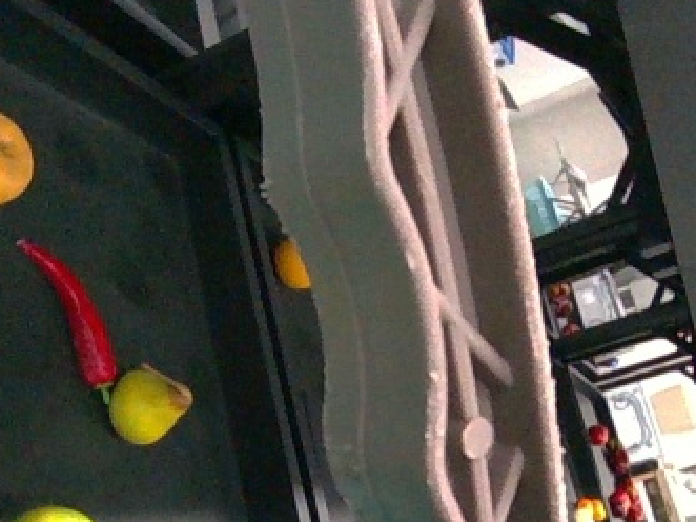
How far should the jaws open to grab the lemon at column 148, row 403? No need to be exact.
7 centimetres

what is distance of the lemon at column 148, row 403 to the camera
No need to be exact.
77 centimetres

